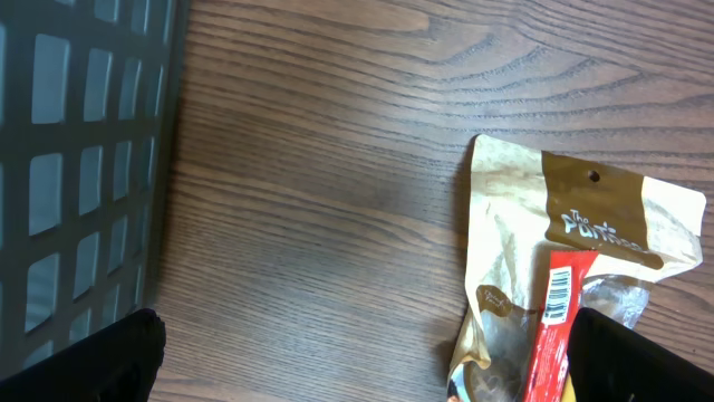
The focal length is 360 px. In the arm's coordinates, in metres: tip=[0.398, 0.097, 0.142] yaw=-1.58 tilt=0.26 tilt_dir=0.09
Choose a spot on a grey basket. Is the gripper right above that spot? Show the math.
Grey basket: pixel (90, 50)
Going straight down, the gripper lands at: (362, 208)
Gap right in the picture: about -0.097 m
Gap up in the picture: about 0.078 m
Picture right, in the arm's axes = (cos(yaw), sin(yaw)) = (cos(-1.58), sin(-1.58)) = (-0.009, -1.000)
Picture up, in the arm's axes = (-sin(yaw), cos(yaw)) = (1.000, -0.009)
Move = gap right * picture right + gap up * picture up = -0.097 * (-0.009, -1.000) + 0.078 * (1.000, -0.009) = (0.079, 0.096) m
Goal = tip + move = (0.398, 0.097) + (0.079, 0.096) = (0.477, 0.193) m
Length of the move = sqrt(0.079^2 + 0.096^2) = 0.124 m
Lined up (within 0.02 m)? 0.124 >= 0.02, so no
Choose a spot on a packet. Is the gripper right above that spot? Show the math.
Packet: pixel (553, 201)
Going straight down, the gripper lands at: (362, 208)
Gap right in the picture: about 0.114 m
Gap up in the picture: about 0.011 m
Picture right, in the arm's axes = (cos(yaw), sin(yaw)) = (cos(-1.58), sin(-1.58)) = (-0.009, -1.000)
Picture up, in the arm's axes = (-sin(yaw), cos(yaw)) = (1.000, -0.009)
Move = gap right * picture right + gap up * picture up = 0.114 * (-0.009, -1.000) + 0.011 * (1.000, -0.009) = (0.010, -0.114) m
Goal = tip + move = (0.398, 0.097) + (0.010, -0.114) = (0.408, -0.017) m
Length of the move = sqrt(0.010^2 + (-0.114)^2) = 0.114 m
Lined up (within 0.02 m)? 0.114 >= 0.02, so no
